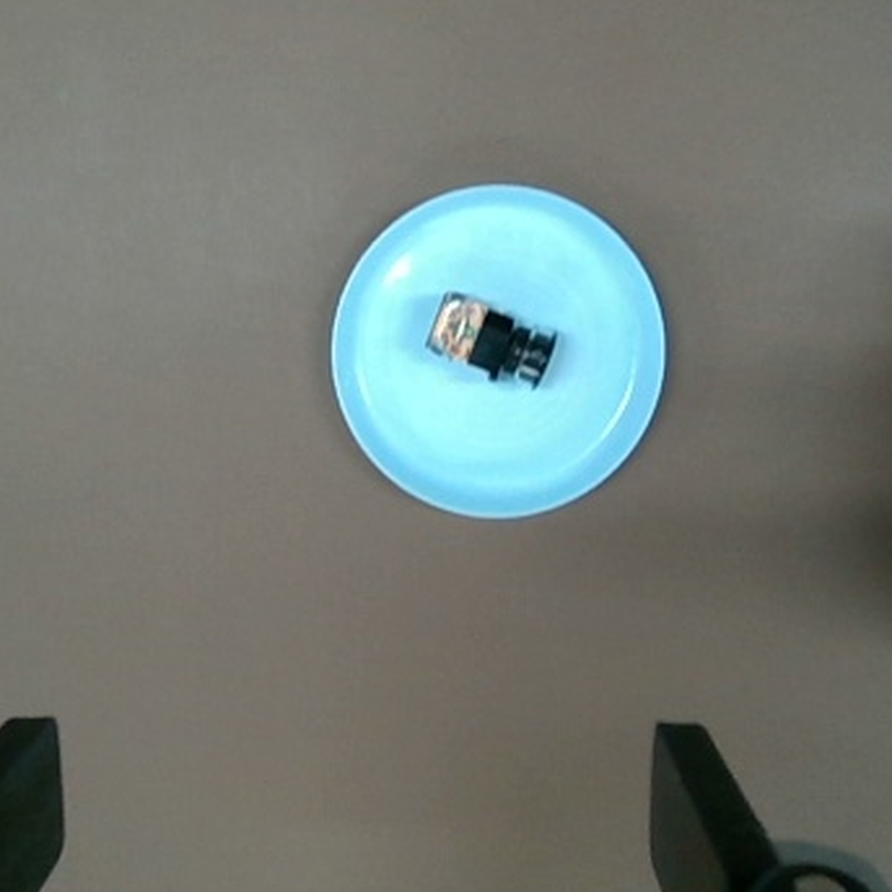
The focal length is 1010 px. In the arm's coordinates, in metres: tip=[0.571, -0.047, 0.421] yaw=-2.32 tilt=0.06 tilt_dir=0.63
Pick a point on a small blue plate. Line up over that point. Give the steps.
Small blue plate: at (473, 444)
Spot straight below the gripper: (445, 448)
Error right in the image ≈ 0.016 m
Error up in the image ≈ 0.002 m
Image right, in the arm's axes = (cos(yaw), sin(yaw)) = (cos(-2.32), sin(-2.32)) = (-0.681, -0.732)
Image up, in the arm's axes = (-sin(yaw), cos(yaw)) = (0.732, -0.681)
Move = error right × image right + error up × image up = 0.016 × (-0.681, -0.732) + 0.002 × (0.732, -0.681) = (-0.009, -0.013) m
New position = tip + move = (0.571, -0.047) + (-0.009, -0.013) = (0.562, -0.060) m
Length of the move = √((-0.009)² + (-0.013)²) = 0.016 m
Lined up to begin with (within 0.02 m)? 0.016 < 0.02, so yes
